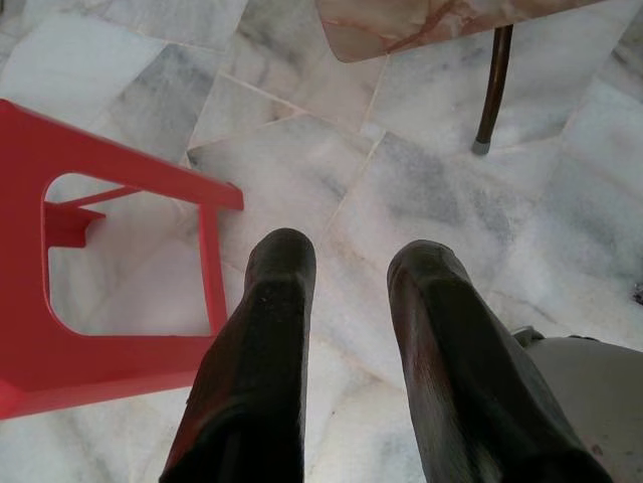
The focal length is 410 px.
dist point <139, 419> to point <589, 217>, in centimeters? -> 81.5 cm.
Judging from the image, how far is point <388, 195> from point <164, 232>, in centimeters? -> 41.8 cm.
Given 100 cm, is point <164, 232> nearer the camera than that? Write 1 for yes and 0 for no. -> 1
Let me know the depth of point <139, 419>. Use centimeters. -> 72.3 cm.
